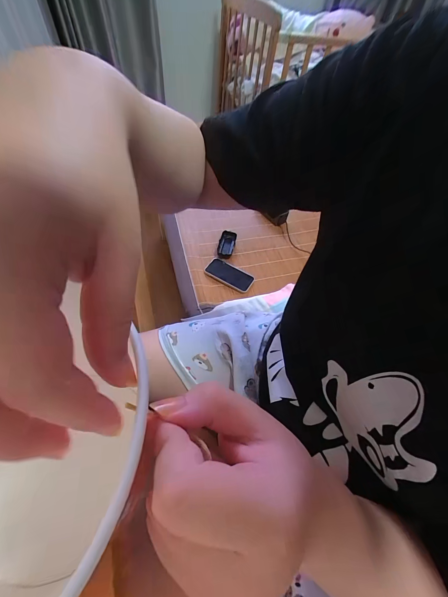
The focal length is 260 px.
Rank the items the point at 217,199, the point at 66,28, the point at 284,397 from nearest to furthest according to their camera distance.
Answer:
1. the point at 217,199
2. the point at 284,397
3. the point at 66,28

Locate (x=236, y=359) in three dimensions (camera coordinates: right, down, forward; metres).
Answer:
(0.023, 0.108, 0.456)

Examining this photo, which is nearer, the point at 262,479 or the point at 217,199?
the point at 262,479

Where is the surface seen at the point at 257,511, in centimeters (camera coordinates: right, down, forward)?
(1.2, 7.6, 9.1)

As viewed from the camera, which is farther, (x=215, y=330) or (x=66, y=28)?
(x=66, y=28)

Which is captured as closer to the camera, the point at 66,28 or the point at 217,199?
the point at 217,199

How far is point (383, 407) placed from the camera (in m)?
0.241

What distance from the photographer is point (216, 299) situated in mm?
728

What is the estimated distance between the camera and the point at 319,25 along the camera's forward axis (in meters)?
1.391

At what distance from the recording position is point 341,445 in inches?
12.10

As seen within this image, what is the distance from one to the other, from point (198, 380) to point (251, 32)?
1730mm

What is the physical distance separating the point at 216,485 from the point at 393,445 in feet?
0.714

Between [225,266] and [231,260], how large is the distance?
0.030 m

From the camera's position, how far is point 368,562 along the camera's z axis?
186mm

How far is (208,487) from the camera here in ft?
0.290

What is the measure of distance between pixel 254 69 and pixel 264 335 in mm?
1411

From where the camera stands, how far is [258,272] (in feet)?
2.658

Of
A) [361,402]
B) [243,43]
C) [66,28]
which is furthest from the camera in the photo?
[243,43]

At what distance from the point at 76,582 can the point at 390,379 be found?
0.259 meters

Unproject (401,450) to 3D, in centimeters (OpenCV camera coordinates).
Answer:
(15.2, 13.0, 21.9)

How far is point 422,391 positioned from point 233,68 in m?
2.079

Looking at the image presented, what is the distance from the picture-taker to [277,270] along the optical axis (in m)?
0.816

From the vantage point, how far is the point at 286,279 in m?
0.797
